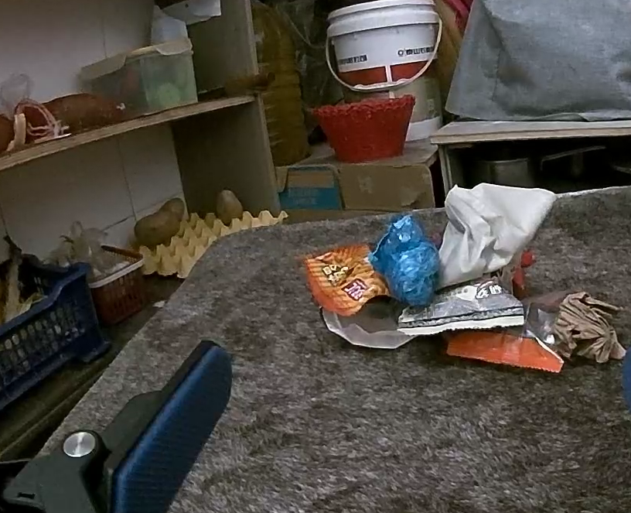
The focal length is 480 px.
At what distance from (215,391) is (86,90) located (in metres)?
0.898

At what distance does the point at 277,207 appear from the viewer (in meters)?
1.055

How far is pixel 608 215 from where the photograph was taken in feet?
1.685

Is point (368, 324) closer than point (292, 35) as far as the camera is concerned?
Yes

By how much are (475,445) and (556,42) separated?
945 millimetres

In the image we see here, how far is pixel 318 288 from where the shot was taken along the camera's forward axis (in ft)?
1.345

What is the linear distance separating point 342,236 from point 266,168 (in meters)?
0.467

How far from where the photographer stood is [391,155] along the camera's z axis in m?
1.031

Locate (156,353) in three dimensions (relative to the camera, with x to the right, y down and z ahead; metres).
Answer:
(-0.153, 0.092, 0.430)

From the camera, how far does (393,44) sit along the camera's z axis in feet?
3.599

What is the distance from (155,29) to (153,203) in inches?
15.34

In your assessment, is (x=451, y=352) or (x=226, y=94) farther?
(x=226, y=94)

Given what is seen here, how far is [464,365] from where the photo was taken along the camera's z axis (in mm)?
328

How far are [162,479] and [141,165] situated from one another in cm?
104.0

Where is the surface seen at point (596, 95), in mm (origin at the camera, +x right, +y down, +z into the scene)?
(600, -349, 864)

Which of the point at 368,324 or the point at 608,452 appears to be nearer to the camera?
the point at 608,452

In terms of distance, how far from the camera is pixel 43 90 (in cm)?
75.6

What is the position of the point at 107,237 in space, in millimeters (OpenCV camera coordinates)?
(-442, -29, 943)

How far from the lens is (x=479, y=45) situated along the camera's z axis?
1.034 meters

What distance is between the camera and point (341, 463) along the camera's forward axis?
268 mm

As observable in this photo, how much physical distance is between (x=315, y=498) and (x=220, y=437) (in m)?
0.089

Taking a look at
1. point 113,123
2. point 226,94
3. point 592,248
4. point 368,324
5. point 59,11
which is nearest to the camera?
point 368,324

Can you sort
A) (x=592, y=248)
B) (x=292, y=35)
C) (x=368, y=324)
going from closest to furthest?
(x=368, y=324)
(x=592, y=248)
(x=292, y=35)
